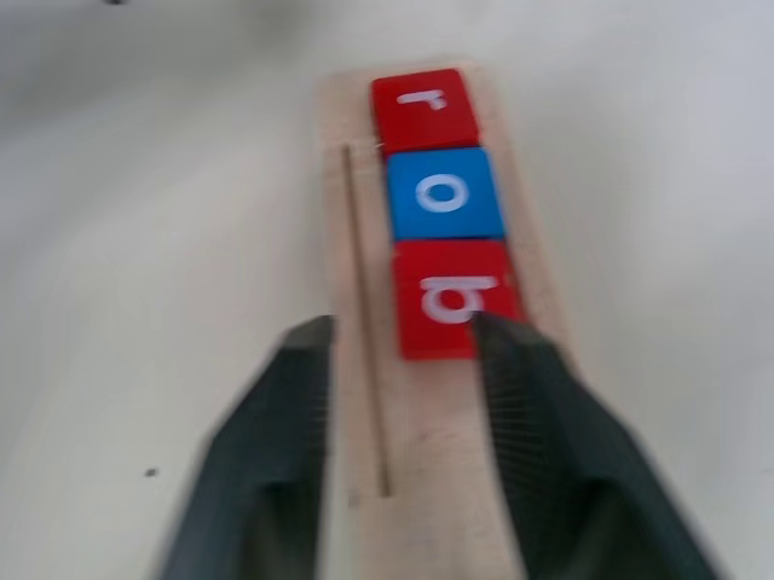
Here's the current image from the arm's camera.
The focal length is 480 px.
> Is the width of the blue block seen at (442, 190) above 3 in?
Nope
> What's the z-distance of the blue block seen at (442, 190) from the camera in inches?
5.4
